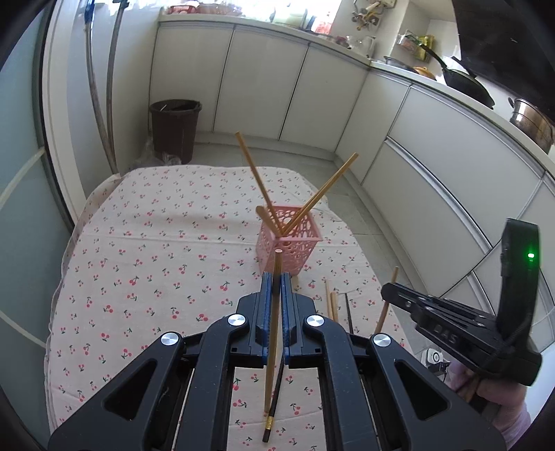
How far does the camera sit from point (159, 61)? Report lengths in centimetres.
approx. 73.2 centimetres
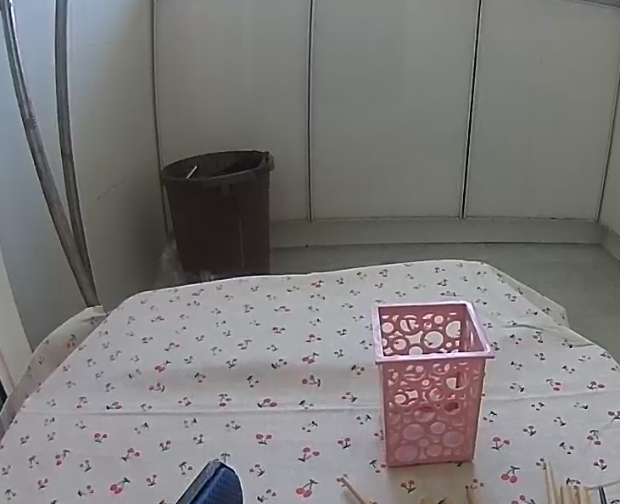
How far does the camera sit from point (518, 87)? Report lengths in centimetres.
approx. 121.9 centimetres
